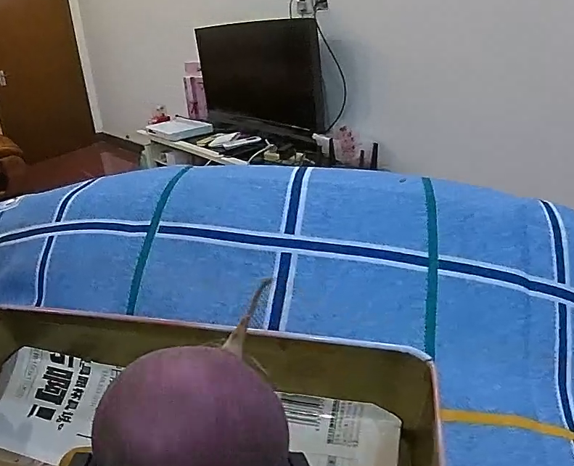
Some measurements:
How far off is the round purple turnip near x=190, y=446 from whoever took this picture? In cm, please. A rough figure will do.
About 7 cm.
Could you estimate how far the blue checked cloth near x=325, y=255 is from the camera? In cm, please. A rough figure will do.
About 23 cm.
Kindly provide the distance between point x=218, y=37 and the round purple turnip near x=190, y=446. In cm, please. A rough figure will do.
About 206 cm.
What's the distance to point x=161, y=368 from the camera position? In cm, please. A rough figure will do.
About 9 cm.
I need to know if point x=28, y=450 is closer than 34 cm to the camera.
Yes.
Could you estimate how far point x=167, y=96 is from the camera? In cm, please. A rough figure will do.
About 278 cm.
